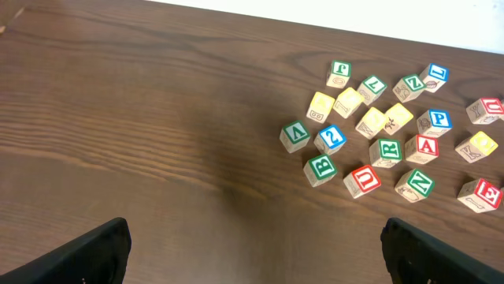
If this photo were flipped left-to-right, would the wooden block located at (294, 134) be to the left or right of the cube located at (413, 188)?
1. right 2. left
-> 1
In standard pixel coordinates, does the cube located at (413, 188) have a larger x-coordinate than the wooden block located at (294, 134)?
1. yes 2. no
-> 1
